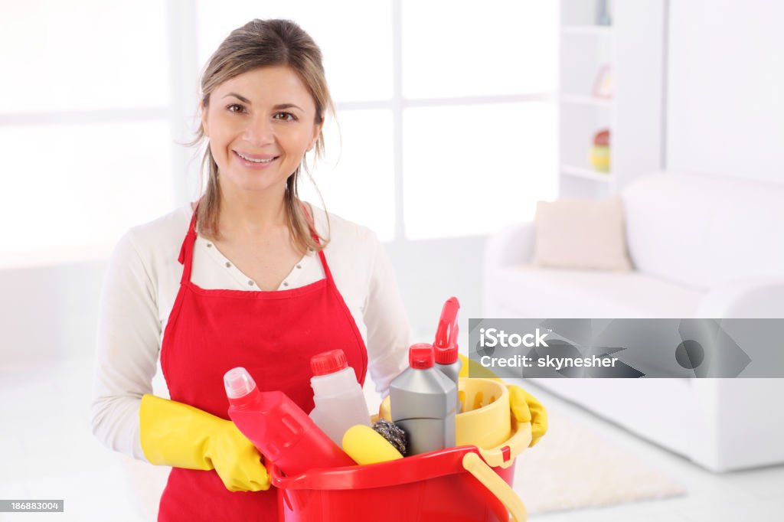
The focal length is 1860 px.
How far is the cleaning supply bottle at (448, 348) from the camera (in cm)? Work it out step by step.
Edges: (453, 296), (457, 388)
Physical size ≈ 10.9 cm
Size in pixels = √((457 − 453)² + (388 − 296)²) = 92 px
Distance from the camera = focal length × physical size ÷ size in pixels = 1860 × 10.9 ÷ 92 = 220.4 cm
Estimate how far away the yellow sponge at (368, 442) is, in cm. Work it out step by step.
Edges: (350, 427), (389, 461)
Physical size ≈ 5.9 cm
Size in pixels = √((389 − 350)² + (461 − 427)²) = 52 px
Distance from the camera = focal length × physical size ÷ size in pixels = 1860 × 5.9 ÷ 52 = 211.0 cm
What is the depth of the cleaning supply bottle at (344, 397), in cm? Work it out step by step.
Edges: (314, 356), (341, 445)
Physical size ≈ 11.4 cm
Size in pixels = √((341 − 314)² + (445 − 356)²) = 93 px
Distance from the camera = focal length × physical size ÷ size in pixels = 1860 × 11.4 ÷ 93 = 228.0 cm
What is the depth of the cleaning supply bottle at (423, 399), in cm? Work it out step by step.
Edges: (418, 343), (428, 453)
Physical size ≈ 12.7 cm
Size in pixels = √((428 − 418)² + (453 − 343)²) = 110 px
Distance from the camera = focal length × physical size ÷ size in pixels = 1860 × 12.7 ÷ 110 = 214.7 cm
